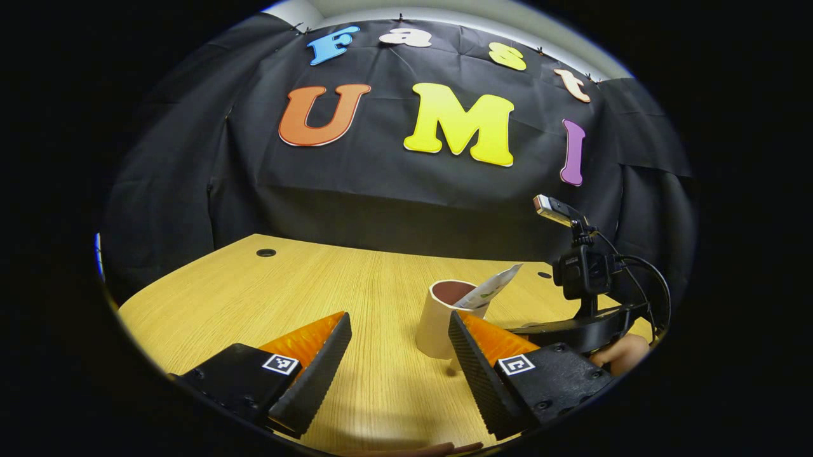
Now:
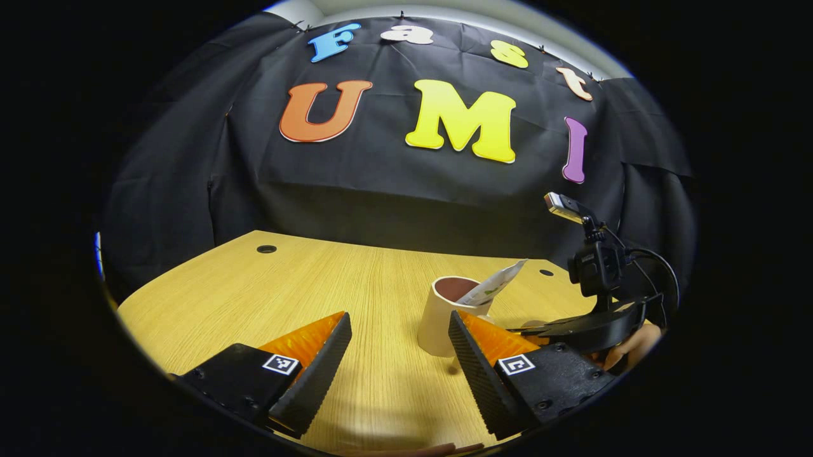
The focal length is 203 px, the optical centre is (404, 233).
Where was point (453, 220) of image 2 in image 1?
[451, 224]
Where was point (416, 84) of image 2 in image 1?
[415, 87]
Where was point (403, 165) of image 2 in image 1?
[401, 169]
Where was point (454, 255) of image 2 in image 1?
[452, 258]
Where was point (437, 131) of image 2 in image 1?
[436, 135]
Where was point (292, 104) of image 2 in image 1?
[291, 107]
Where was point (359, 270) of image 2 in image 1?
[358, 273]
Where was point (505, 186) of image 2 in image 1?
[503, 189]
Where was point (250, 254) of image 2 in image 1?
[250, 257]
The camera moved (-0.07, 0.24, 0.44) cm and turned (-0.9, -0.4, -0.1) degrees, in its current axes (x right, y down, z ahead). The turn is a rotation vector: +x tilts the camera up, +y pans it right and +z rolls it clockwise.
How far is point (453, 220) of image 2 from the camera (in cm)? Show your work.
Match in image 1: (451, 224)
Lens distortion: small
With the camera's turn undone = (451, 224) rotated by (0.9, 0.4, 0.1) degrees = (453, 221)
Shift in y = 221 - 220 = 1 px, too small to triangulate
Depth ≈ 58.5 cm
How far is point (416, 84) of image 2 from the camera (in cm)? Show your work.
Match in image 1: (415, 87)
Lens distortion: too large to triangulate
Depth ≈ 47.8 cm
